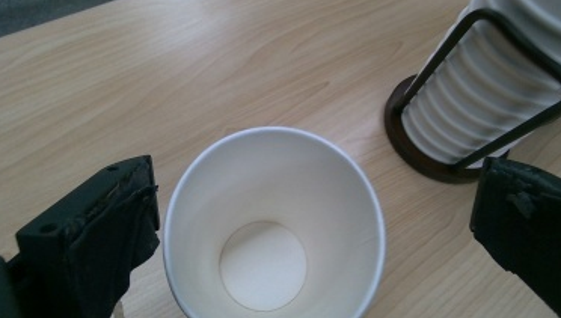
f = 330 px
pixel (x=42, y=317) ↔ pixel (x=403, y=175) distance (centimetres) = 25.1
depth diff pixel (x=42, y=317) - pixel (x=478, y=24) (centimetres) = -11.5
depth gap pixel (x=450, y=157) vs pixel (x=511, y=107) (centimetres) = 5.9
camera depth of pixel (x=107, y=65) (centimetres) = 28.3
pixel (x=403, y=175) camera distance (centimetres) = 26.5
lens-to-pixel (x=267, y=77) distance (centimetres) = 29.6
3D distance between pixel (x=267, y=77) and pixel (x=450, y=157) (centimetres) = 16.5
